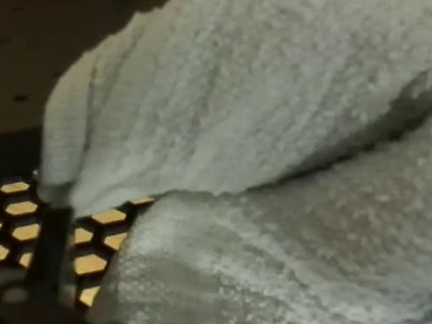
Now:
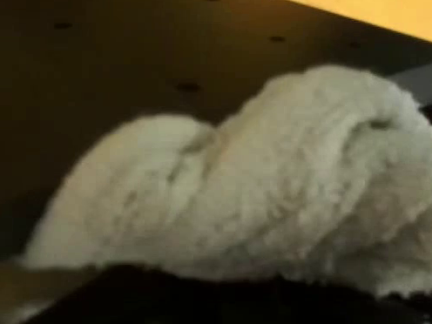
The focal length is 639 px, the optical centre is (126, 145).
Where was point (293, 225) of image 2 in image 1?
moved
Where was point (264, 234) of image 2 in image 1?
moved
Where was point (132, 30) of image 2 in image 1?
hidden
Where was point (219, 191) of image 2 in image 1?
moved
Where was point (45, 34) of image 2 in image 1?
hidden
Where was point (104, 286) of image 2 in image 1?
on the gripper
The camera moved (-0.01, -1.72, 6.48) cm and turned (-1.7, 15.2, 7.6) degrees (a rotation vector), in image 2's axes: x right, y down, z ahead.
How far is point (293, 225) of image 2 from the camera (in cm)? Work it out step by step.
Same point in image 1: it moved, so can't triangulate
Estimated depth: about 9.8 cm
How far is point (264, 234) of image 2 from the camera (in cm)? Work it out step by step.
Same point in image 1: it moved, so can't triangulate
Estimated depth: about 9.9 cm
